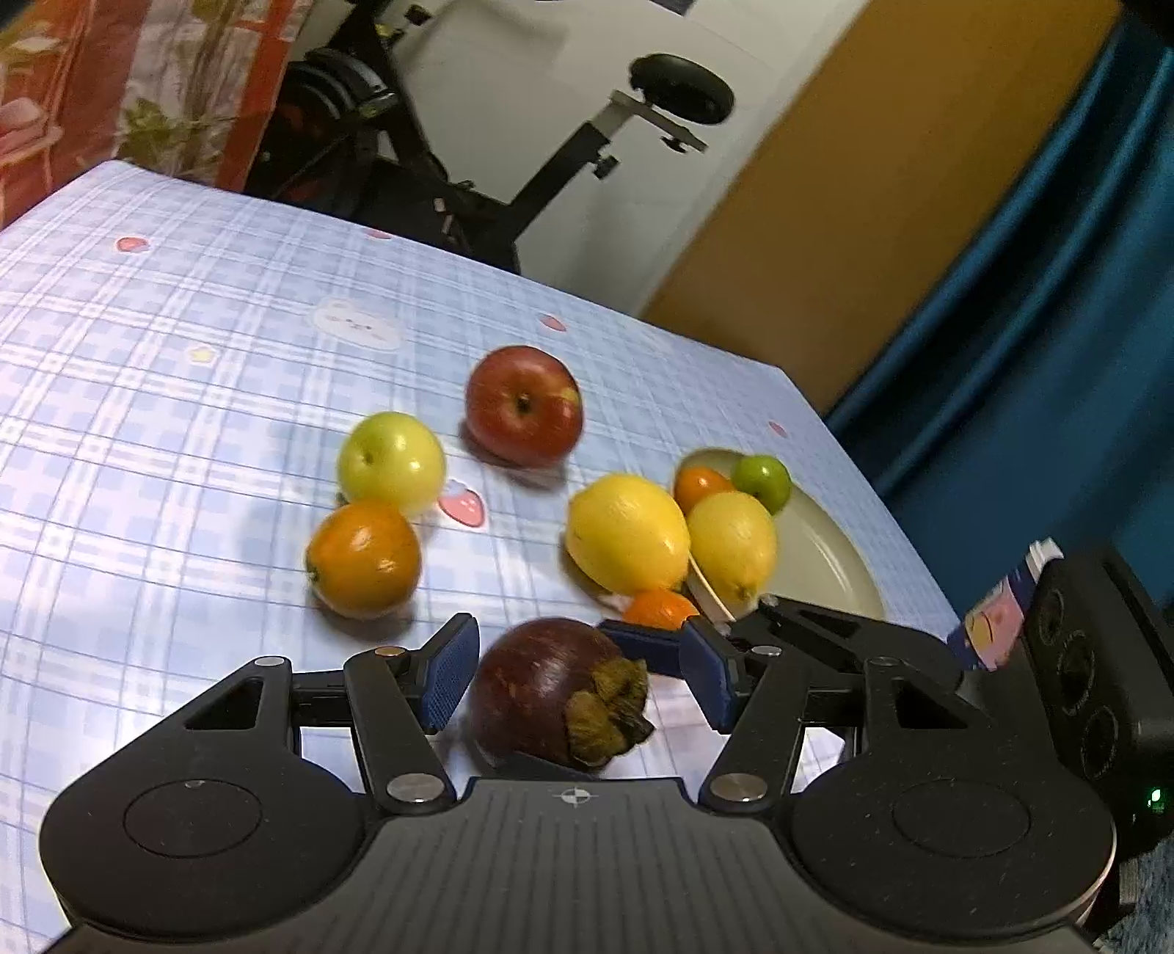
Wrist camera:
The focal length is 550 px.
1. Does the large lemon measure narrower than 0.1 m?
Yes
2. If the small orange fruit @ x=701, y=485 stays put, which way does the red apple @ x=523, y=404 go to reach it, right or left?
right
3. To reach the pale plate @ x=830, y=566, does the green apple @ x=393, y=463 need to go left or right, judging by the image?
right
